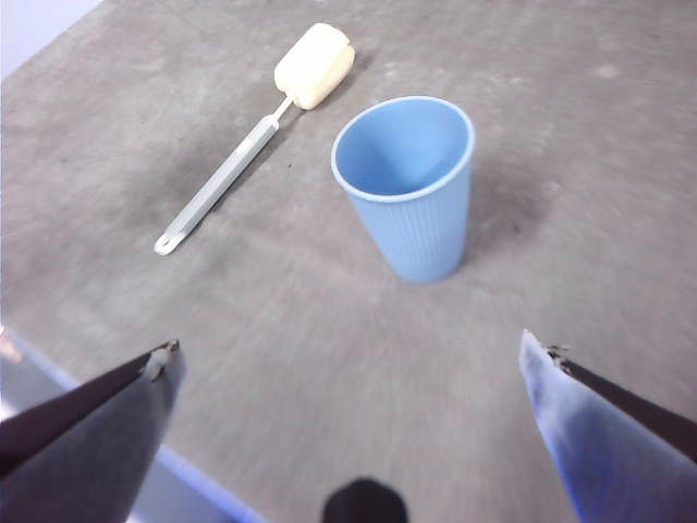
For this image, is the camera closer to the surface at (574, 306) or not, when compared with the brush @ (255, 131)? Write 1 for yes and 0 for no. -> 1
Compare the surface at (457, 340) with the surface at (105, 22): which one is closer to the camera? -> the surface at (457, 340)
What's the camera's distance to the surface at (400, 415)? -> around 0.302 m
